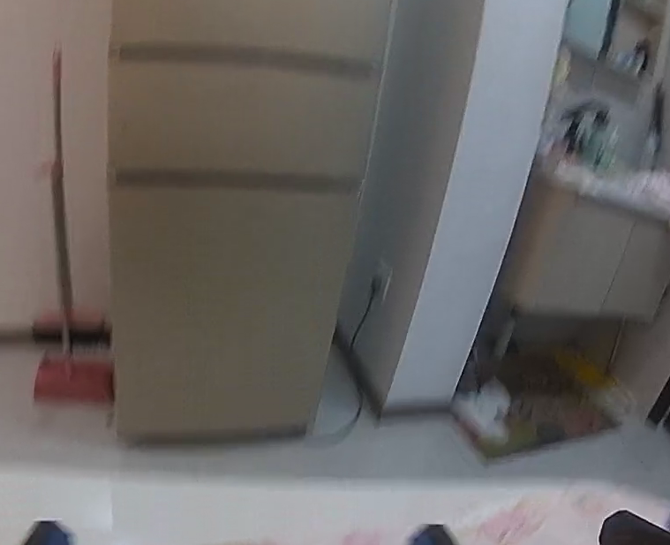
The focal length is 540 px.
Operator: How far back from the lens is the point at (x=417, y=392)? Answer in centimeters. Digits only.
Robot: 157.9
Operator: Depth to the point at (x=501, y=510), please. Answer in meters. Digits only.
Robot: 0.378
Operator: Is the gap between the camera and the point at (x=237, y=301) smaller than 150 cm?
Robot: Yes
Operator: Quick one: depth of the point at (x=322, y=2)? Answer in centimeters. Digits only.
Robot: 94.1
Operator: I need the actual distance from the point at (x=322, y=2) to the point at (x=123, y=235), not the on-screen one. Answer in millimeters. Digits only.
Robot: 599
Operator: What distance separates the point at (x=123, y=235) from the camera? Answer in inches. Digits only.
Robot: 40.0
